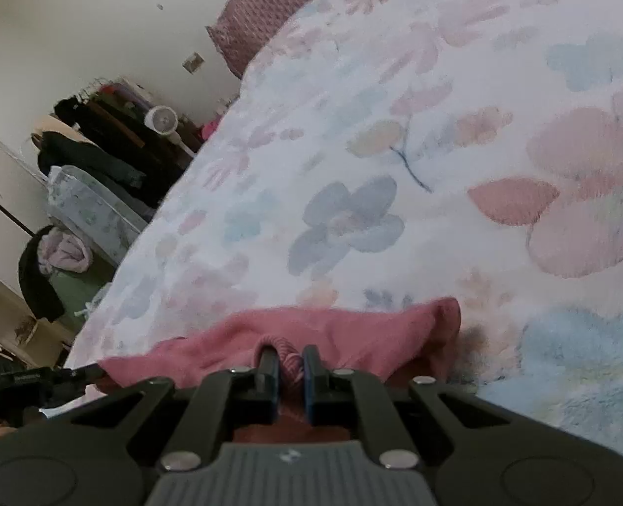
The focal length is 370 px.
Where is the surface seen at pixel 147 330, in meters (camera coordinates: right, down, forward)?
(-0.309, 0.145, 0.640)

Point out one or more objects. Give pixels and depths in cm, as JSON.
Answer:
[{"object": "fan", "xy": [161, 121], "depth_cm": 255.6}, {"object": "blanket", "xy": [444, 179], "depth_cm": 35.7}, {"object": "clothes rack", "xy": [107, 130], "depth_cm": 233.8}]

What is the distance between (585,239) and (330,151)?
44.6 centimetres

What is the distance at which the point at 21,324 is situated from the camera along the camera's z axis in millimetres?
2402

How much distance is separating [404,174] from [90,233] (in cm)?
221.1

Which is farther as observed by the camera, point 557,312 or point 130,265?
point 130,265

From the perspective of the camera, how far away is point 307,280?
40.9 cm

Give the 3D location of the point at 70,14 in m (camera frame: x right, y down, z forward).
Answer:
(-1.995, -2.049, 2.129)

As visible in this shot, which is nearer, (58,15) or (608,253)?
(608,253)

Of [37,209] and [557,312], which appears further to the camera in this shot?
[37,209]

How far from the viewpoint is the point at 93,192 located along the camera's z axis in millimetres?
2074

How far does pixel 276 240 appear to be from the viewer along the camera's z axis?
52.6 cm

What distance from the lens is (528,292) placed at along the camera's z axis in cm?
22.5

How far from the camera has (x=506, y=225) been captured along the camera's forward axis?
27.1 cm

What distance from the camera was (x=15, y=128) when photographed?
2187 millimetres

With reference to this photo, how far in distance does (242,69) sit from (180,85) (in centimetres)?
87.6

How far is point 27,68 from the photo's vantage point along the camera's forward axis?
7.268 ft

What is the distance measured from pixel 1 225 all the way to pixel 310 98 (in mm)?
2616
